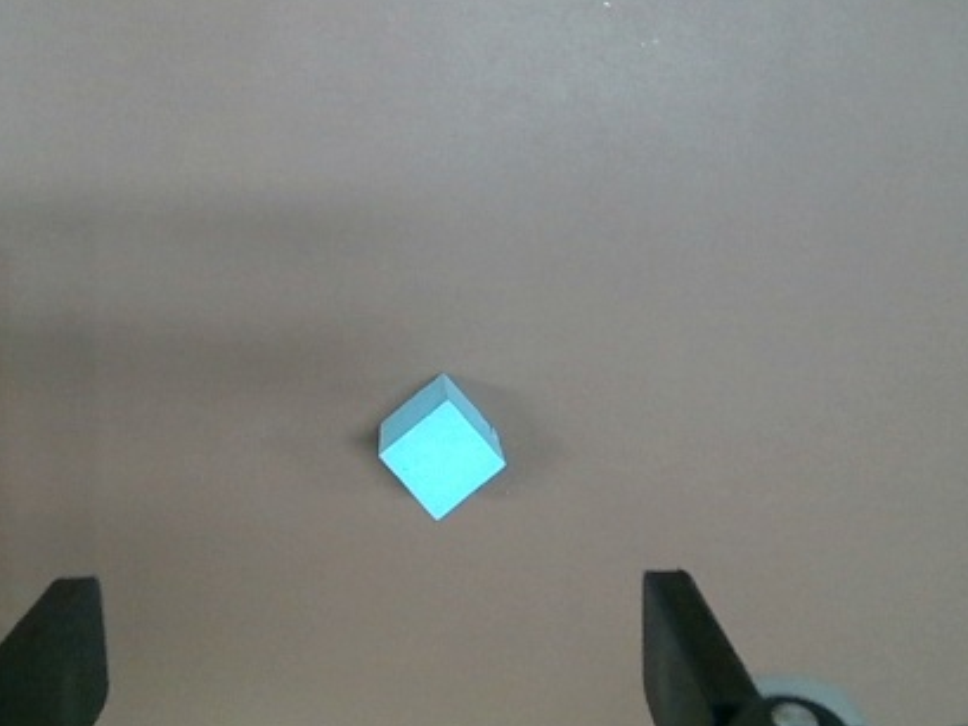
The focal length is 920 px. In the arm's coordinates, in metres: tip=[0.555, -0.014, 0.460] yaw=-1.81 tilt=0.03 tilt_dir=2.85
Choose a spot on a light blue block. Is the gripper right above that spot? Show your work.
Light blue block: pixel (439, 443)
Going straight down, the gripper lands at: (414, 238)
Offset right in the image ≈ 0.014 m
Offset up in the image ≈ -0.124 m
Image right, in the arm's axes = (cos(yaw), sin(yaw)) = (cos(-1.81), sin(-1.81)) = (-0.237, -0.972)
Image up, in the arm's axes = (-sin(yaw), cos(yaw)) = (0.972, -0.237)
Move = offset right × image right + offset up × image up = 0.014 × (-0.237, -0.972) + (-0.124) × (0.972, -0.237) = (-0.124, 0.016) m
New position = tip + move = (0.555, -0.014) + (-0.124, 0.016) = (0.431, 0.002) m
Distance to move = √((-0.124)² + 0.016²) = 0.125 m
Lined up (within 0.02 m)? 0.125 ≥ 0.02, so no
